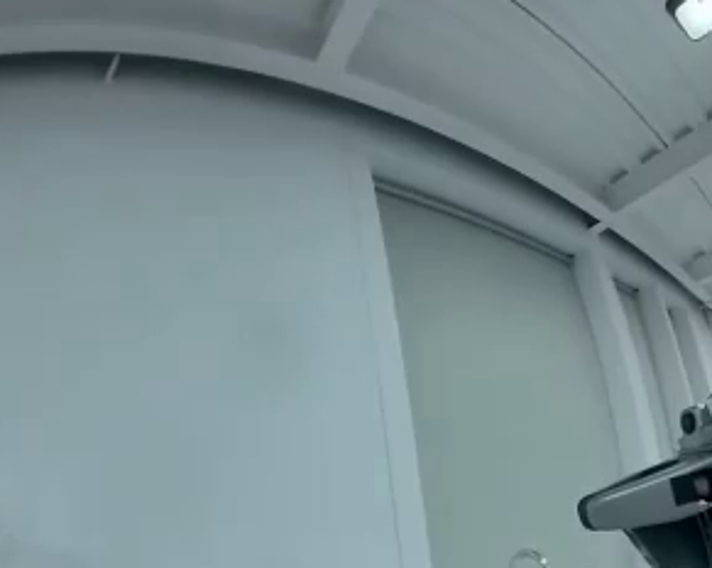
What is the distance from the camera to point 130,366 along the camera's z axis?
2.504 ft

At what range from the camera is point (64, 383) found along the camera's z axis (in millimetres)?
684

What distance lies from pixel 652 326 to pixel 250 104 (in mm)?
3012

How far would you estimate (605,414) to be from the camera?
5.586 ft

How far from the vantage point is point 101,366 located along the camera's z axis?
28.99 inches

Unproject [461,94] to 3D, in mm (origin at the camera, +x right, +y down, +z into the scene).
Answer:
(461, -892, 1717)

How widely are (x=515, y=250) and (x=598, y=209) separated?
2.172 feet

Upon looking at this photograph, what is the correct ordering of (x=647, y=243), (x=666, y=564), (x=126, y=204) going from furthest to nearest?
(x=647, y=243), (x=126, y=204), (x=666, y=564)

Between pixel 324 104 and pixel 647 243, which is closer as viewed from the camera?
pixel 324 104

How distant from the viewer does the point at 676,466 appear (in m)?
0.193

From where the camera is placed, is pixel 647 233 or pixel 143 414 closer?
pixel 143 414

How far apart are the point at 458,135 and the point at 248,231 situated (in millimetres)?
1084

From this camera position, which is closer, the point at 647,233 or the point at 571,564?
the point at 571,564

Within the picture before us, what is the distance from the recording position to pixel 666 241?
8.335 ft

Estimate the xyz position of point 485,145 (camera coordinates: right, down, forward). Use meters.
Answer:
(0.582, -0.665, 1.740)

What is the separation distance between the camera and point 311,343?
979 mm

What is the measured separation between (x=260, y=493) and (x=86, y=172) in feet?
3.357

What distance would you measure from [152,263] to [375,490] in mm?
821

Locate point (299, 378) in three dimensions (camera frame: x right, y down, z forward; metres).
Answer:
(-0.144, 0.231, 0.909)

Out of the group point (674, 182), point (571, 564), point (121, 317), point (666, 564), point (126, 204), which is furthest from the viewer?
point (674, 182)

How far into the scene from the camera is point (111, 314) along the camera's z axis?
810 mm

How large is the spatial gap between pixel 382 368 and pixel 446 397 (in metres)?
0.382

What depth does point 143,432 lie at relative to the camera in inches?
27.29
